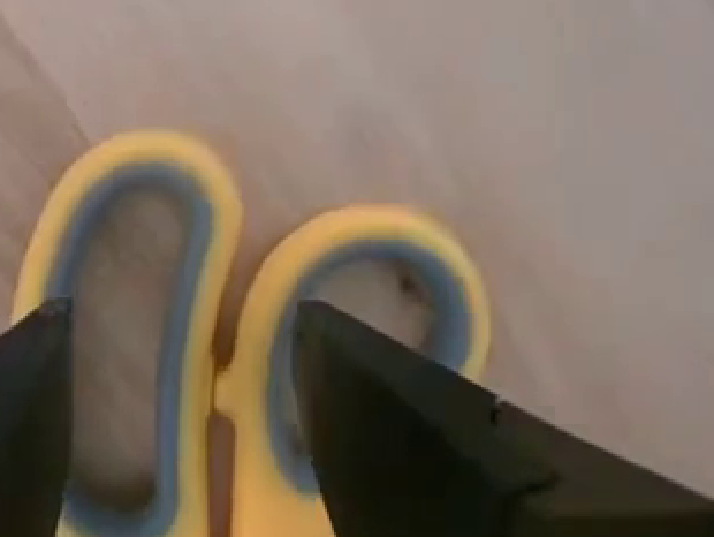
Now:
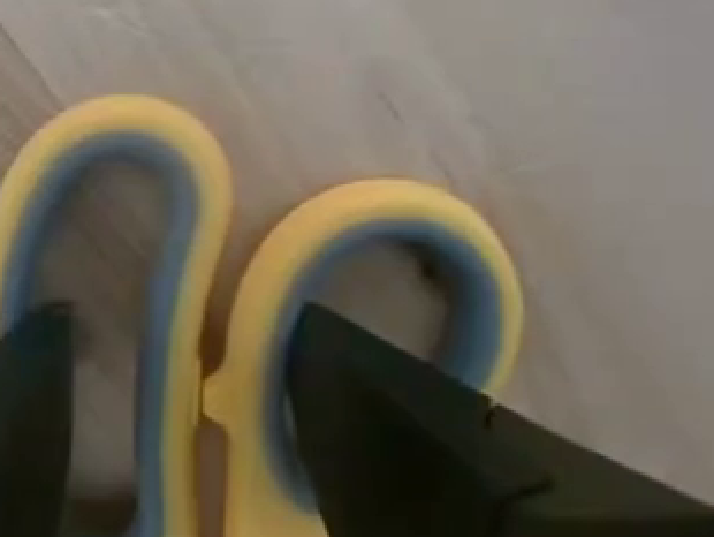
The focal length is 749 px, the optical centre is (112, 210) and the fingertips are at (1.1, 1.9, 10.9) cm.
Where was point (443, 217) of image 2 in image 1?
[420, 237]
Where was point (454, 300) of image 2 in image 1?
[431, 309]
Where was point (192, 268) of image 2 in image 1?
[206, 280]
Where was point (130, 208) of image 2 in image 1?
[153, 232]
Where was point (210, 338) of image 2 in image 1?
[221, 341]
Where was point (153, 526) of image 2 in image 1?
[169, 503]
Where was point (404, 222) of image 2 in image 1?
[387, 241]
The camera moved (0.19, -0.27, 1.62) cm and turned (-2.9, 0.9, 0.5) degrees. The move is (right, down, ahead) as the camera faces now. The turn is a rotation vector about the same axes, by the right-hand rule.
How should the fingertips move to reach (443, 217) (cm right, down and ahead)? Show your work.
In image 1: (420, 237)
Lens distortion: small
Without the rotation = (420, 237) rotated by (2.9, -0.9, -0.5) degrees = (406, 196)
Shift in x = 406 - 443 = -37 px
Pixels from centre = 406 - 112 = 294 px
Depth = (focal length × move right - pixels from centre × move ahead) / shift = (749 × 0.19 - 294 × 1.62) / (-37) = (142.31 - 476.28) / (-37) = -333.97 / (-37) = 9.0 cm
Right of the camera = (x - centre x) × depth / focal length = (443 - 112) × 9.0 / 749 = 4.0 cm
Down from the camera = (y - centre y) × depth / focal length = (217 - 210) × 9.0 / 749 = 0.1 cm
Offset = (right, down, depth) - fingertips = (4.0, 0.1, 9.0) - (1.1, 1.9, 10.9) = (2.9, -1.8, -1.9) cm
Would the fingertips close on that exact spot? no
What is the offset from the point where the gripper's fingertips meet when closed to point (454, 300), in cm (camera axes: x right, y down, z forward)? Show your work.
In image 1: (431, 309)
Lens distortion: small
Without the rotation = (431, 309) rotated by (2.9, -0.9, -0.5) degrees = (416, 267)
Shift in x = 416 - 454 = -38 px
Pixels from centre = 416 - 112 = 304 px
Depth = (focal length × move right - pixels from centre × move ahead) / shift = (749 × 0.19 - 304 × 1.62) / (-38) = (142.31 - 492.48) / (-38) = -350.17 / (-38) = 9.2 cm
Right of the camera = (x - centre x) × depth / focal length = (454 - 112) × 9.2 / 749 = 4.2 cm
Down from the camera = (y - centre y) × depth / focal length = (300 - 210) × 9.2 / 749 = 1.1 cm
Offset = (right, down, depth) - fingertips = (4.2, 1.1, 9.2) - (1.1, 1.9, 10.9) = (3.1, -0.8, -1.7) cm
Would the fingertips close on that exact spot? maybe
